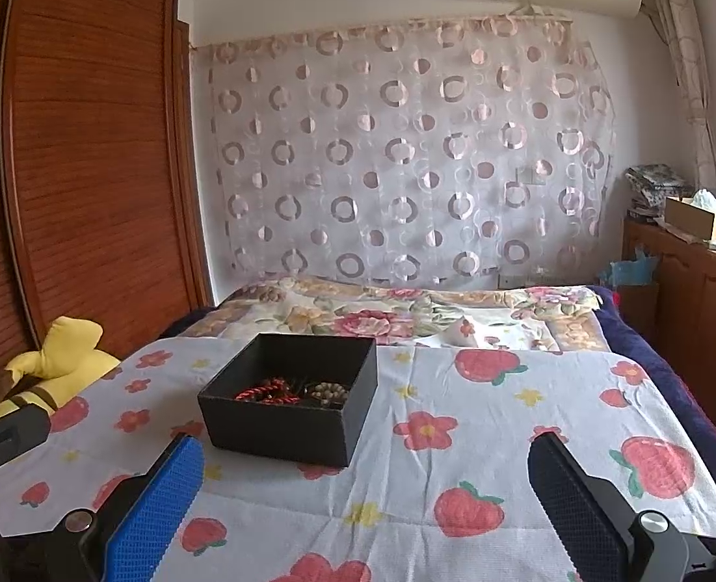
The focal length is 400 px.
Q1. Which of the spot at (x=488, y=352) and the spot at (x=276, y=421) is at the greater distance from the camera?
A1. the spot at (x=488, y=352)

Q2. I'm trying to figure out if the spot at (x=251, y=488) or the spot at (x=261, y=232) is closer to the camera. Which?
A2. the spot at (x=251, y=488)

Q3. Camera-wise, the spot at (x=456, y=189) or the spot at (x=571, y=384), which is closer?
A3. the spot at (x=571, y=384)

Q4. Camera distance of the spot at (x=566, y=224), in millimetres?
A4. 1949 millimetres

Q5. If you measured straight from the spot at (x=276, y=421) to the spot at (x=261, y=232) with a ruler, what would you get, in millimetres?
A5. 2149 millimetres

